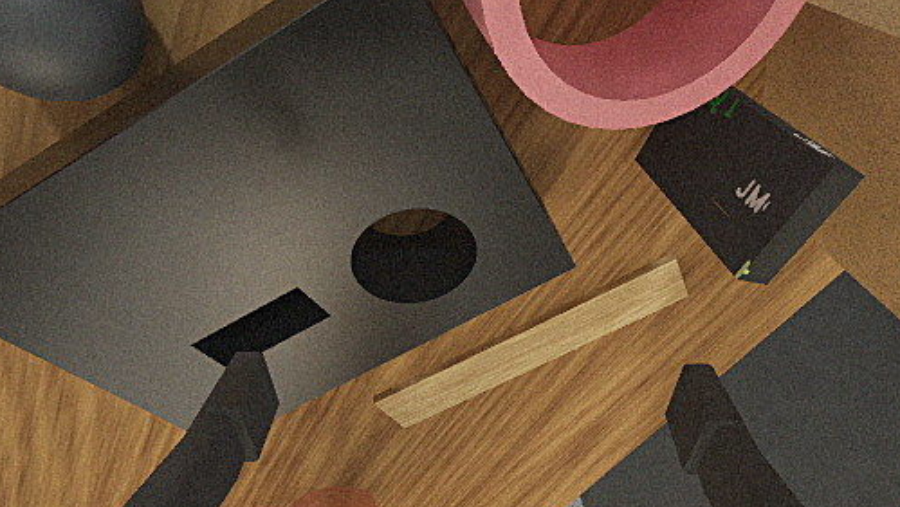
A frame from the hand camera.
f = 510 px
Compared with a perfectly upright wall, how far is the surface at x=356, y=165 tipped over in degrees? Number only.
90
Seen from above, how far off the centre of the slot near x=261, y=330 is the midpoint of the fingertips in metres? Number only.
0.081
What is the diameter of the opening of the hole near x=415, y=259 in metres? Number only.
0.045
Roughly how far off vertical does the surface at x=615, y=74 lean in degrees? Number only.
0
